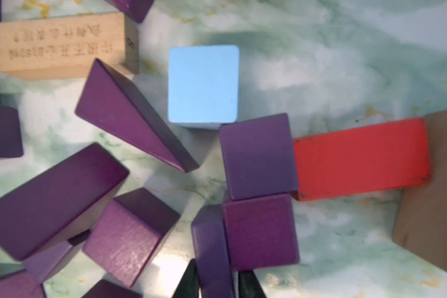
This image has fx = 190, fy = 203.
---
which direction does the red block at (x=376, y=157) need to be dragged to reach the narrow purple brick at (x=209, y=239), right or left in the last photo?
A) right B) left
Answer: B) left
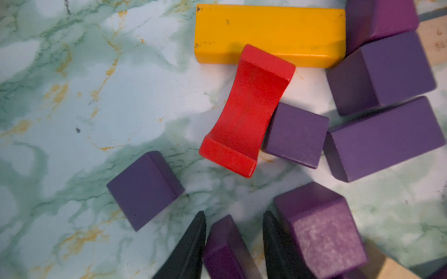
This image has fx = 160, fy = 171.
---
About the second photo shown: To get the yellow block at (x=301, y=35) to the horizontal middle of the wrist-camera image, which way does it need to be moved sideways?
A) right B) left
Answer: B) left
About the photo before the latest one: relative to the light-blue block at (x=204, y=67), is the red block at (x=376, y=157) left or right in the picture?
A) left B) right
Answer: B) right
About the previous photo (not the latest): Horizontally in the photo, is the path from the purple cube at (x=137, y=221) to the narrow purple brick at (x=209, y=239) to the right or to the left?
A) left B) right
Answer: B) right
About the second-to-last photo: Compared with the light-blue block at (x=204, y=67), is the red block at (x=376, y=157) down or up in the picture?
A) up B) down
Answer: B) down
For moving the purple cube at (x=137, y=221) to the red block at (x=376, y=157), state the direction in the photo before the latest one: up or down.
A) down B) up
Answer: B) up
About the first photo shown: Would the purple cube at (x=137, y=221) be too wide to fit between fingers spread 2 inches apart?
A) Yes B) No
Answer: B) No
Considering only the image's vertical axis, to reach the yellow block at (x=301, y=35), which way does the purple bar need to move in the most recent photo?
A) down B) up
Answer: B) up
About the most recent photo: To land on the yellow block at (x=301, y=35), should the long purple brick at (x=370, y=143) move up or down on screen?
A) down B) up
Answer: B) up
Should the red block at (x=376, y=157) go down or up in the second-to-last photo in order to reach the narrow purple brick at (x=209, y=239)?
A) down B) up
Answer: A) down
